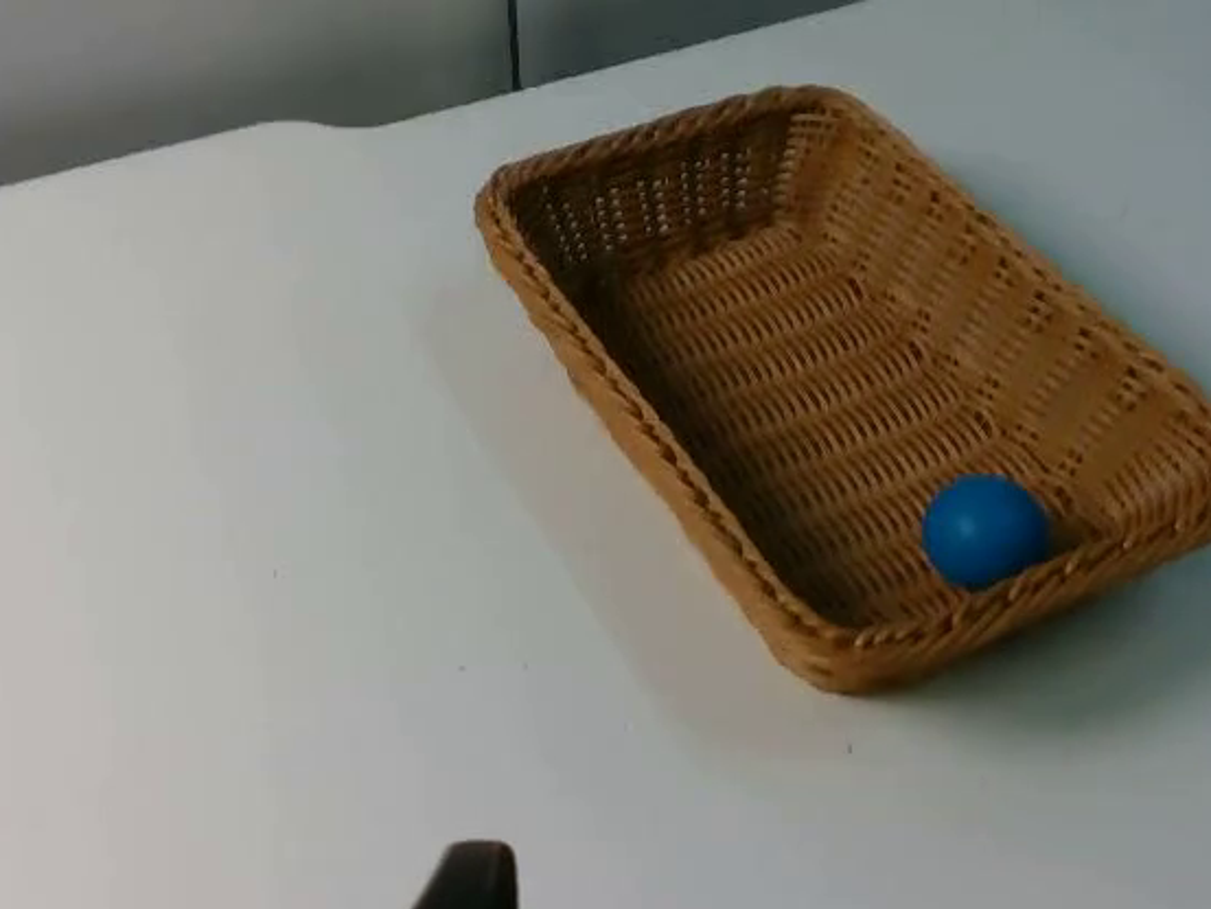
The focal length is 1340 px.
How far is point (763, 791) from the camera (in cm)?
45.5
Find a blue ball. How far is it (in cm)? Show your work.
Pixel: (982, 526)
Edge pixels: (929, 558), (1037, 500)
Span in the image = √((1037 − 929)² + (558 − 500)²) = 123 px
Physical span ≈ 4.2 cm
Depth = focal length × physical span ÷ span in the image = 1340 × 4.2 ÷ 123 = 45.8 cm
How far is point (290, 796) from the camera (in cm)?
45.6
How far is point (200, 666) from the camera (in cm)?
49.2
